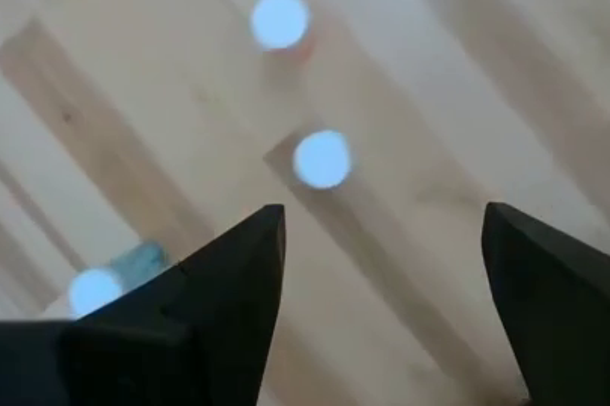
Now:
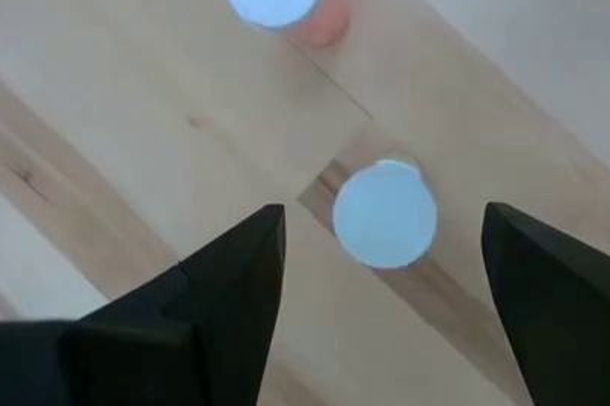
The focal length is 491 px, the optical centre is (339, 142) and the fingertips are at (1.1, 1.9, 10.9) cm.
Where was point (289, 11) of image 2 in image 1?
[286, 43]
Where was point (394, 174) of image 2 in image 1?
[329, 135]
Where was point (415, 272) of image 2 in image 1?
[328, 201]
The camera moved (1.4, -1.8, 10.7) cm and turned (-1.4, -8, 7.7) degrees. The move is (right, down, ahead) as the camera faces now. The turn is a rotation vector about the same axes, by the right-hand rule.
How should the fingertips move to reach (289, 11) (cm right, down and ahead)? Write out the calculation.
Same point in image 1: (286, 43)
Lens distortion: small
Without the rotation = (286, 43) rotated by (1.4, 8, -7.7) degrees = (341, 35)
Shift in x = 341 - 289 = 52 px
Pixels from centre = 341 - 339 = 2 px
Depth = (focal length * move right - pixels from centre * move ahead) / shift = (491 * 1.4 - 2 * 10.7) / 52 = (687.4 - 21.4) / 52 = 666 / 52 = 12.8 cm
Right of the camera = (x - centre x) * depth / focal length = (289 - 339) * 12.8 / 491 = -1.3 cm
Down from the camera = (y - centre y) * depth / focal length = (11 - 142) * 12.8 / 491 = -3.4 cm
From the fingertips = (right, down, depth) - fingertips = (-1.3, -3.4, 12.8) - (1.1, 1.9, 10.9) = (-2.4, -5.3, 1.9) cm
Would the fingertips close on that exact spot? no
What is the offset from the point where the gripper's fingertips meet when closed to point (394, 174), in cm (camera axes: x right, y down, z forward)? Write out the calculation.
Same point in image 1: (329, 135)
Lens distortion: small
Without the rotation = (329, 135) rotated by (1.4, 8, -7.7) degrees = (396, 120)
Shift in y = 120 - 174 = -54 px
Pixels from centre = 120 - 142 = -22 px
Depth = (focal length * move down - pixels from centre * move ahead) / shift = (491 * (-1.8) - (-22) * 10.7) / (-54) = (-883.8 - (-235.4)) / (-54) = -648.4 / (-54) = 12.0 cm
Right of the camera = (x - centre x) * depth / focal length = (394 - 339) * 12.0 / 491 = 1.3 cm
Down from the camera = (y - centre y) * depth / focal length = (174 - 142) * 12.0 / 491 = 0.8 cm
From the fingertips = (right, down, depth) - fingertips = (1.3, 0.8, 12.0) - (1.1, 1.9, 10.9) = (0.2, -1.1, 1.1) cm
Would the fingertips close on that exact spot? maybe
